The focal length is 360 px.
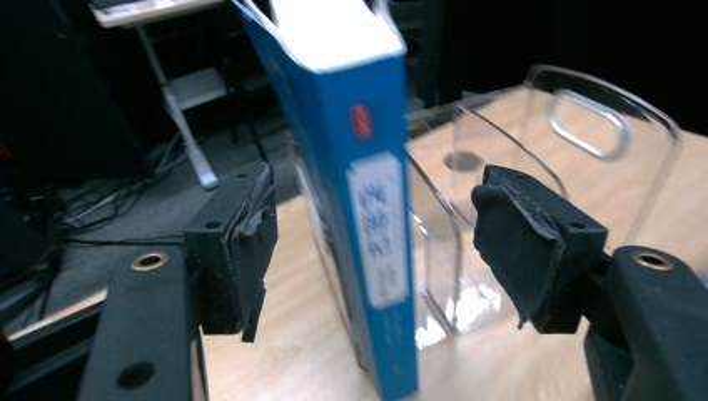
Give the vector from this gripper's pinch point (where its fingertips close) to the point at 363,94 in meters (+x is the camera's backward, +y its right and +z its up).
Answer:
(-0.002, -0.007, 0.035)

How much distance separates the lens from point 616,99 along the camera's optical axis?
266mm

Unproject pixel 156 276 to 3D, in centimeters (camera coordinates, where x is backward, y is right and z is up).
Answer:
(-6.7, -3.7, -1.4)

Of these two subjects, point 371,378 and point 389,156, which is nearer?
point 389,156

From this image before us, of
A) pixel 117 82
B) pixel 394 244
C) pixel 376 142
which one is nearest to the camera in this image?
pixel 376 142

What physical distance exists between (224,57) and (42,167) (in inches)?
37.70

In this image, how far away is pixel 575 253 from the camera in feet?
0.24

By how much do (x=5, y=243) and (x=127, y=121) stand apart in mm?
572

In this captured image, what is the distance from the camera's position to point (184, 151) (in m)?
1.94

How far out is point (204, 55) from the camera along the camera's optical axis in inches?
68.30

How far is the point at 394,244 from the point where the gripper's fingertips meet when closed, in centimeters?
4.7

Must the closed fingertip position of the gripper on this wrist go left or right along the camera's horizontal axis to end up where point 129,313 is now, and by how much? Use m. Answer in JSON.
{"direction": "left", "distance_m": 0.046}

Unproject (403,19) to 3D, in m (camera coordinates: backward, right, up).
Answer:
(-1.780, 0.244, 0.896)

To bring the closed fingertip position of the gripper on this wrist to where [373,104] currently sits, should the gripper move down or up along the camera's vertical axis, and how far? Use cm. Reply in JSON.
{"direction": "up", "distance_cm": 3.3}

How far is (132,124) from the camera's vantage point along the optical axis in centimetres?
147.2

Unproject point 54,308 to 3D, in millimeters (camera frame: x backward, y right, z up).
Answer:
(-1239, -1033, -370)

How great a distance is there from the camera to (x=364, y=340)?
21.3cm

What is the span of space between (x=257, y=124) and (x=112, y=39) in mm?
800

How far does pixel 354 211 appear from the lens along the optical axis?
0.450 ft

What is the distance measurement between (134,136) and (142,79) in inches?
14.39

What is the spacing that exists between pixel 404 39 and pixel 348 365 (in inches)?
70.53

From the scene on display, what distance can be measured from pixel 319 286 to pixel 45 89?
1.53 metres

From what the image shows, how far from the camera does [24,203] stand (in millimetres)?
1353

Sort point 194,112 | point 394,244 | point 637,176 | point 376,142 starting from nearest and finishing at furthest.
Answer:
point 376,142
point 394,244
point 637,176
point 194,112

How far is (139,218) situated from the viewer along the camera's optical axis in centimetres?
155.8

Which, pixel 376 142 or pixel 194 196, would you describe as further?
pixel 194 196

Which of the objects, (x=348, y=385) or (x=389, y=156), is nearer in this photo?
(x=389, y=156)
